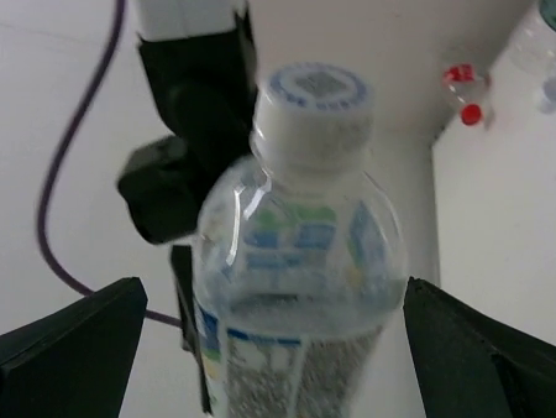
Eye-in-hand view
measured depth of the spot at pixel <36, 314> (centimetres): 69.8
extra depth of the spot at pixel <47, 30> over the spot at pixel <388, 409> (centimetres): 14.3
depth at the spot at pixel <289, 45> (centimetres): 84.4
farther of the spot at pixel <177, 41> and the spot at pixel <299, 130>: spot at pixel <177, 41>
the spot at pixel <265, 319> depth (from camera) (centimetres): 13.0
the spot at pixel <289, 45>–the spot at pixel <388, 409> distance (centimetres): 62.7
